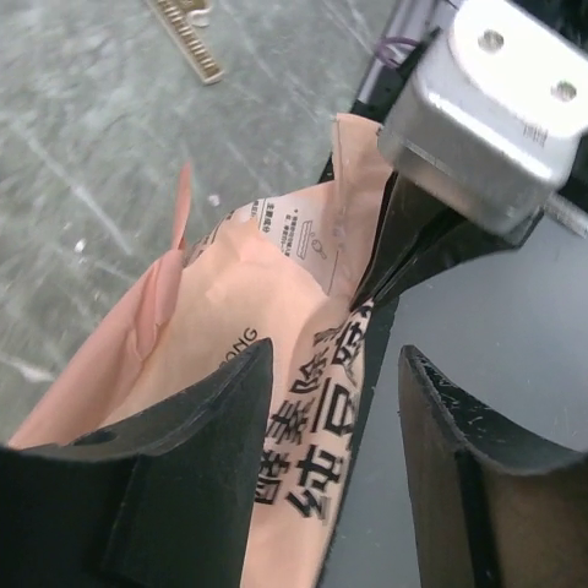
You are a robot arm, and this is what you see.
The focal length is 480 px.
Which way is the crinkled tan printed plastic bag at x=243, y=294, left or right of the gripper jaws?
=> left
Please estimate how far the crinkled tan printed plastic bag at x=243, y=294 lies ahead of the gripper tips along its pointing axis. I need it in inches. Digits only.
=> 2.9
